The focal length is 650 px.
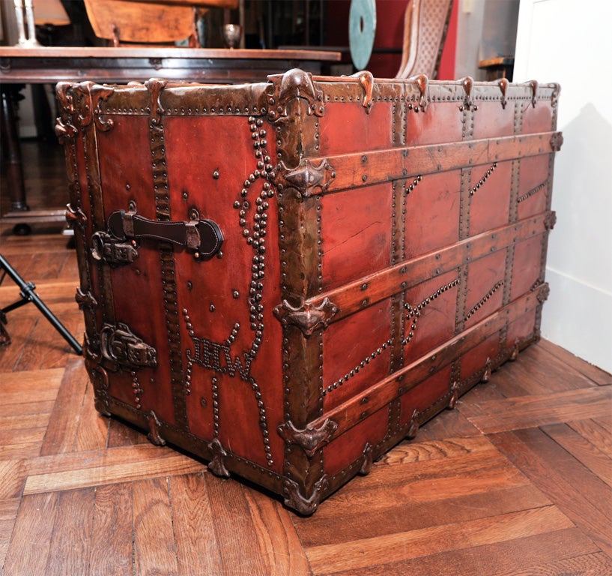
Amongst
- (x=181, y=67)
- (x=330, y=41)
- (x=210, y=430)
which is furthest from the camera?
(x=330, y=41)

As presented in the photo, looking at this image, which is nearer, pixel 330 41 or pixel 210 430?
pixel 210 430

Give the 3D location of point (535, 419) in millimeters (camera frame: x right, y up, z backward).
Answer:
(663, -380, -1875)

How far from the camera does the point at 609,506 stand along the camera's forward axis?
148 cm

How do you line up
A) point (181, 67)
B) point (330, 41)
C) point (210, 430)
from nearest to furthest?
point (210, 430), point (181, 67), point (330, 41)

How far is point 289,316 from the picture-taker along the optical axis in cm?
129

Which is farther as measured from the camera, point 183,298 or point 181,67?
point 181,67

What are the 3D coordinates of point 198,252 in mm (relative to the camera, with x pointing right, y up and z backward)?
(-234, 78, -1417)

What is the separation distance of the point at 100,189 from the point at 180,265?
0.31 m

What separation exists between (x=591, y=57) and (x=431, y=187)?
98 centimetres

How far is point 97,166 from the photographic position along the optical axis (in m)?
1.58

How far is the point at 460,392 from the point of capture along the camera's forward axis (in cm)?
197

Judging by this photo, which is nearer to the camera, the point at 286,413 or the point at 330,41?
the point at 286,413

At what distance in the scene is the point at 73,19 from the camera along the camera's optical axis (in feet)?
29.8

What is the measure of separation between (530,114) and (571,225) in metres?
0.49

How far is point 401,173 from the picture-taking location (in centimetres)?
148

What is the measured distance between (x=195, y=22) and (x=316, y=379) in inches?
124

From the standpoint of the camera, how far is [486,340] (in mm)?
2053

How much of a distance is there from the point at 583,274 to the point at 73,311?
81.2 inches

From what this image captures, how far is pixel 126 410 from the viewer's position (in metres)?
1.78

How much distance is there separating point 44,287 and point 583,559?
2.64 meters

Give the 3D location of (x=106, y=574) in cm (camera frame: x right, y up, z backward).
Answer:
(-39, -56, -127)

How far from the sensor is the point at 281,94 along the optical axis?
3.87 feet
